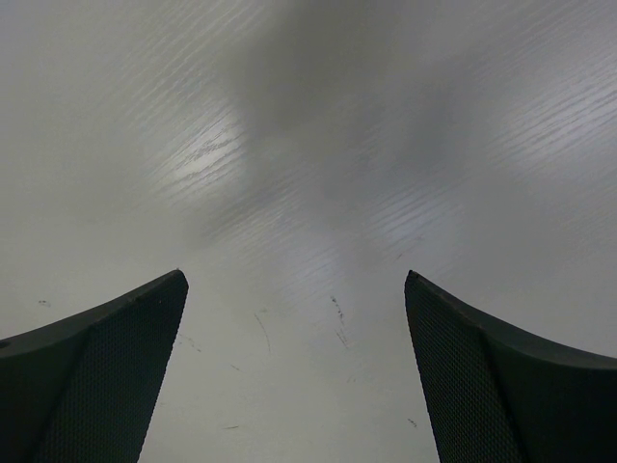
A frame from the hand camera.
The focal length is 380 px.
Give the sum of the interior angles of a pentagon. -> 540 degrees
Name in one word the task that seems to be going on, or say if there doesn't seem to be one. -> None
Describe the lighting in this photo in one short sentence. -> The lighting is dim, with soft, blurry reflections on the pale surface.
does the table at pixel [289, 145] sit closer to the lens than the surface at [189, 313] does -> yes
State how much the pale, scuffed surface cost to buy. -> Can't tell from a photo
Of the surface at [380, 162] and the surface at [83, 278], which is a longer way from the camera? -> surface at [83, 278]
Need depth of the surface at [148, 68] from the camera. In inches, please. -> 7.4
